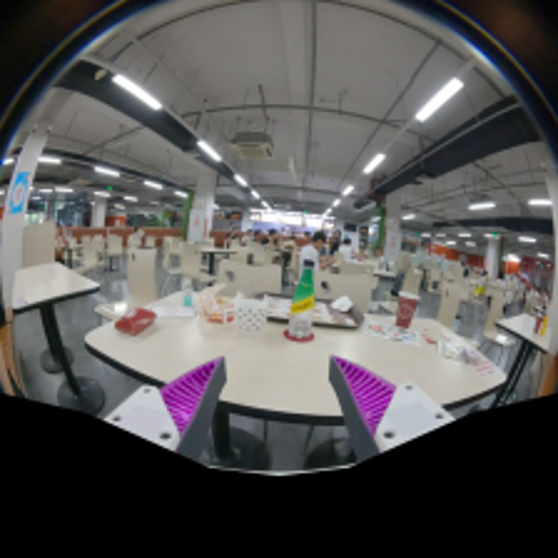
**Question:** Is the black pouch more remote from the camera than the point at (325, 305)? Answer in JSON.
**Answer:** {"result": null}

**Question:** Out of the point at (442, 190) and the point at (237, 352), which is closer in? Answer in JSON.
**Answer:** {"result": "point at (237, 352)"}

**Question:** I want to know how far the dark flat tray is from the camera. (in inches) Answer in JSON.
**Answer:** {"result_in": 29}

**Question:** Is the tall colourful bottle farther from the camera than the point at (292, 145), or is it the other way around? Answer in JSON.
**Answer:** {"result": "point at (292, 145)"}

**Question:** What's the distance from my viewpoint to the point at (422, 240)? (in inches) Answer in JSON.
**Answer:** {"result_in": 274}

